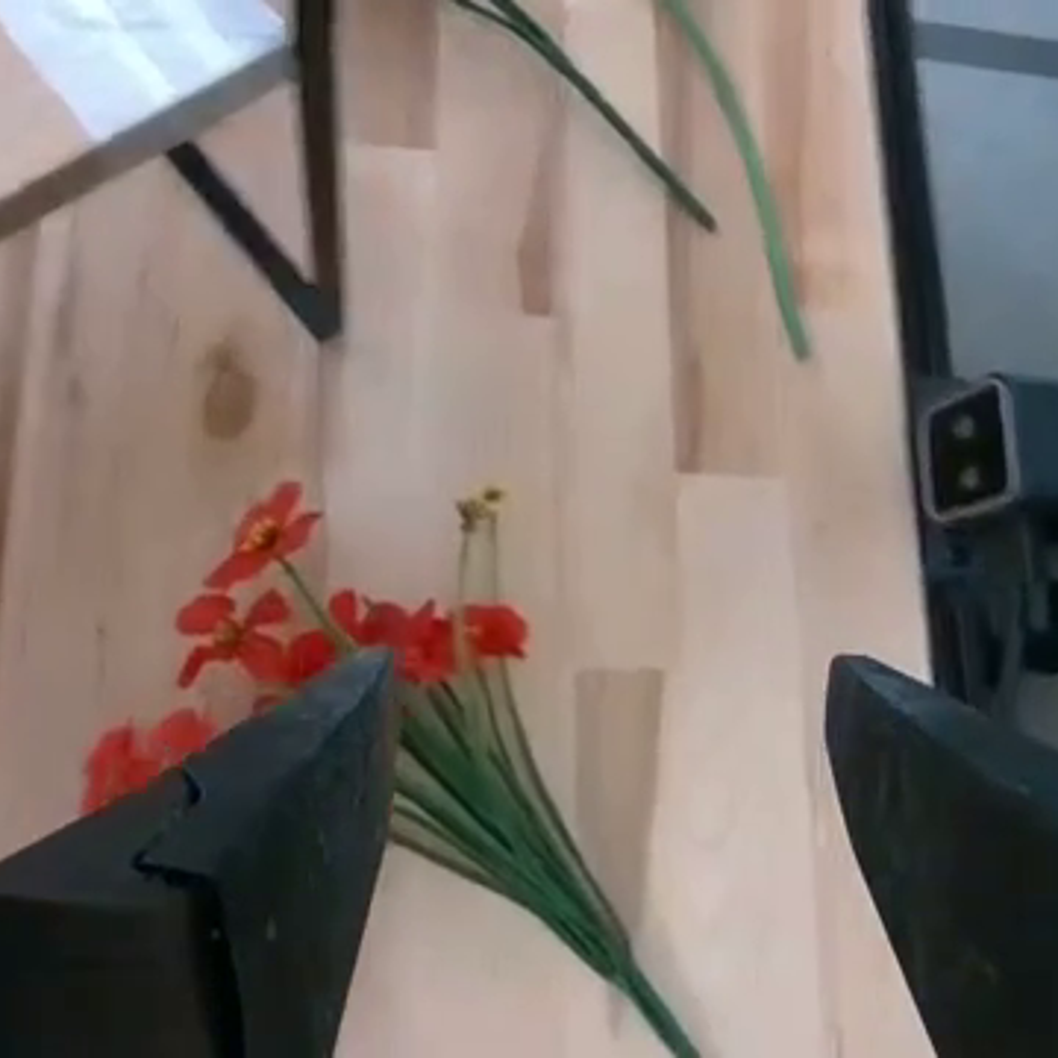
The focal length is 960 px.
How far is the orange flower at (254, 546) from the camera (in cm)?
25.9
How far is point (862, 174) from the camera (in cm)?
38.7
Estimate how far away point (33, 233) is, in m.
0.317
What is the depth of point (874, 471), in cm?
36.0
